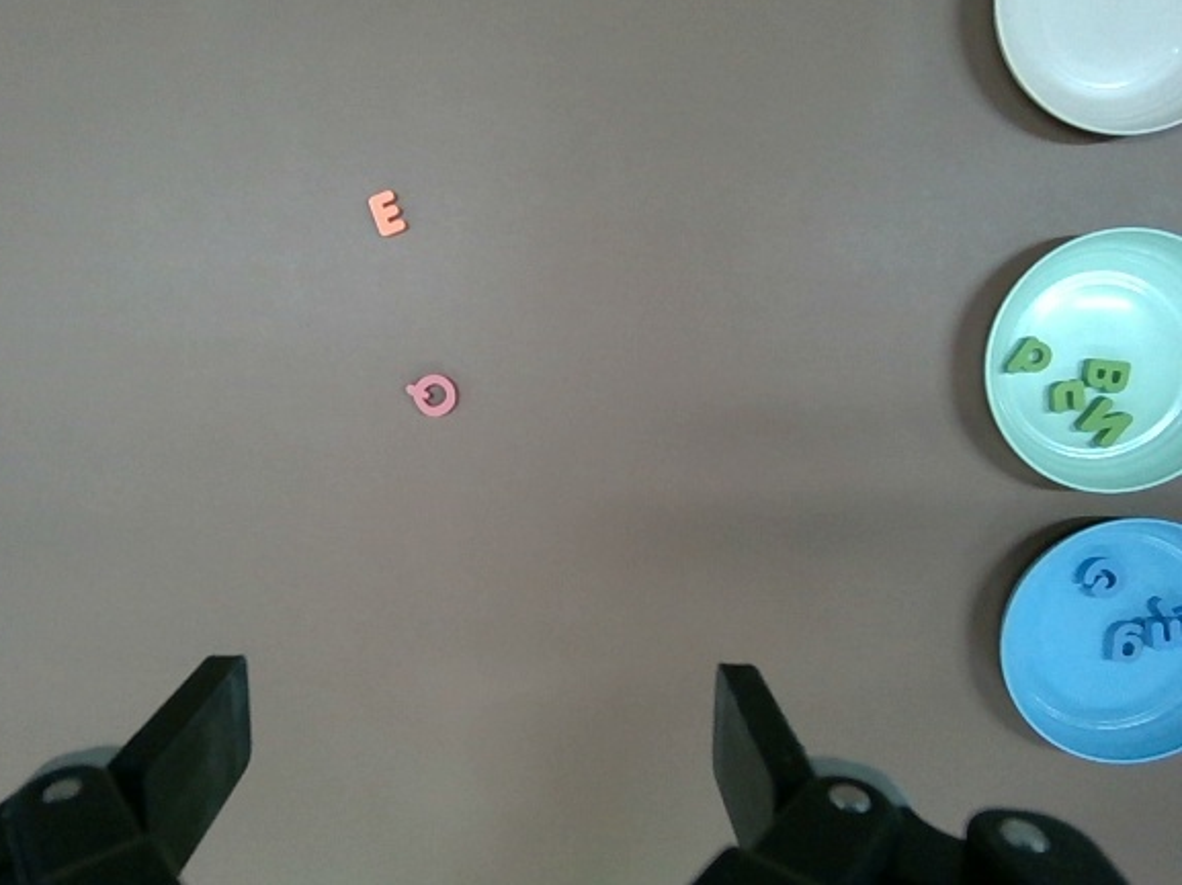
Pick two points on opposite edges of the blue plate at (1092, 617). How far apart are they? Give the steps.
Real span ≈ 18.8 cm
Opposite edges: (1090, 527), (1090, 759)
Span in the image = 759 - 527 = 232 px
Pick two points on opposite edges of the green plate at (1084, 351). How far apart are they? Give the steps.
Real span ≈ 18.8 cm
Opposite edges: (1082, 238), (1082, 488)
Span in the image = 488 - 238 = 250 px
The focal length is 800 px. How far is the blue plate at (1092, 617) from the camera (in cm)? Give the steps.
Depth = focal length * real span / span in the image = 800 * 18.8 / 232 = 64.8 cm
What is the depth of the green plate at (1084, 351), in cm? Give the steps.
Depth = focal length * real span / span in the image = 800 * 18.8 / 250 = 60.2 cm
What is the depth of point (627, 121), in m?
0.600
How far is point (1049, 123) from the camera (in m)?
0.592
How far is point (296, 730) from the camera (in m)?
0.660
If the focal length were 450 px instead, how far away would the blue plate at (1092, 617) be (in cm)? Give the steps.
Depth = focal length * real span / span in the image = 450 * 18.8 / 232 = 36.5 cm
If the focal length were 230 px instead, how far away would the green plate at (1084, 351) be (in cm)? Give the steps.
Depth = focal length * real span / span in the image = 230 * 18.8 / 250 = 17.3 cm
